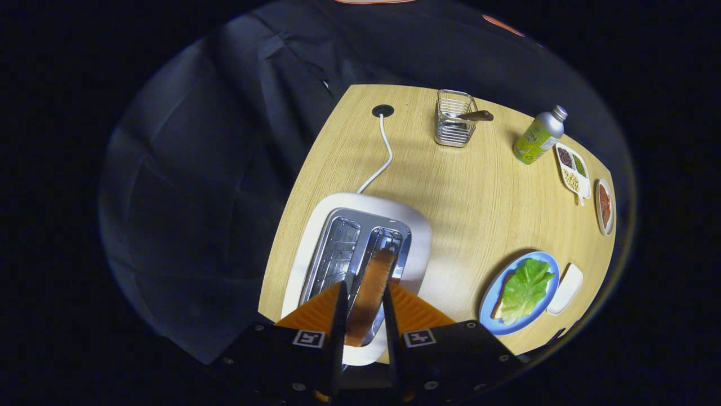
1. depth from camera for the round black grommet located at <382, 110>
Close to 419 mm.
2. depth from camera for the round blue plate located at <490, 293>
Close to 241 mm.
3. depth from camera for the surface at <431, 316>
Close to 85 mm.
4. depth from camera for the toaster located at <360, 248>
Close to 180 mm.
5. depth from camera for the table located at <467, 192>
Close to 318 mm.
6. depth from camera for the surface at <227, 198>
Close to 502 mm.
